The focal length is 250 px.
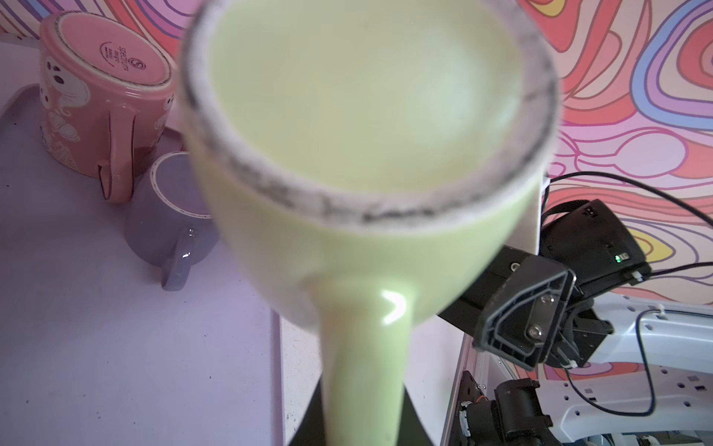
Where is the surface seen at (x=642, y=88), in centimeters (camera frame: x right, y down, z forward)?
(53.6, -23.1, 47.0)

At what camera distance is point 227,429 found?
232 mm

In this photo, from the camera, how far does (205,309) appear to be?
26.7 centimetres

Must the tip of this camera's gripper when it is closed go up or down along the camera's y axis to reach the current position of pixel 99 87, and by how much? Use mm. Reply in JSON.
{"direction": "up", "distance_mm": 148}

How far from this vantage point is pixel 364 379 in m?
0.05

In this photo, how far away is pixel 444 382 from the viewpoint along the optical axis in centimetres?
48.5

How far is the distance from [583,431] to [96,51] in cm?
67.2

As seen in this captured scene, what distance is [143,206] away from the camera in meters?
0.22

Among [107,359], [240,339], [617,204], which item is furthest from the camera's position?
[617,204]

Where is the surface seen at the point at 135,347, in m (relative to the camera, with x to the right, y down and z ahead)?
(-0.195, 0.104, 0.217)

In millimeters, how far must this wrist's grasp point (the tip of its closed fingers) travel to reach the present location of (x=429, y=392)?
442

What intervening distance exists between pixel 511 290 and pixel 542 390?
378mm

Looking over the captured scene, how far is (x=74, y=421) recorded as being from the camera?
0.584ft

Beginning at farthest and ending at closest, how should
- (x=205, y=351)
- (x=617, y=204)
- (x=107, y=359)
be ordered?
1. (x=617, y=204)
2. (x=205, y=351)
3. (x=107, y=359)

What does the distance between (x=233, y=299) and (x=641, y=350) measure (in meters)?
0.44

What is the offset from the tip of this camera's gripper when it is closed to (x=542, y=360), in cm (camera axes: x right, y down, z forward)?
(11.8, 3.3, 6.5)

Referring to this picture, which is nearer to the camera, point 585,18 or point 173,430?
point 173,430

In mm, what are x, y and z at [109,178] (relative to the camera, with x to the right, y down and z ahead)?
(-244, -37, 243)

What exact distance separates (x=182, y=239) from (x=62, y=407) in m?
0.13

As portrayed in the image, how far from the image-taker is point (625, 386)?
0.32 metres

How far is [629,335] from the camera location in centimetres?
24.6

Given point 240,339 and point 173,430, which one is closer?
point 173,430

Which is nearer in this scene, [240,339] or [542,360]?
[542,360]

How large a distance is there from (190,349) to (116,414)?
0.06 meters

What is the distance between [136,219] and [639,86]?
2.651 feet

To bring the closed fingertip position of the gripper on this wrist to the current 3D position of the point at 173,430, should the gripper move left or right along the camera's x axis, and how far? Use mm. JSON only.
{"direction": "left", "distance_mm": 154}

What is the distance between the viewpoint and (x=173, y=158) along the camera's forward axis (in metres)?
0.23
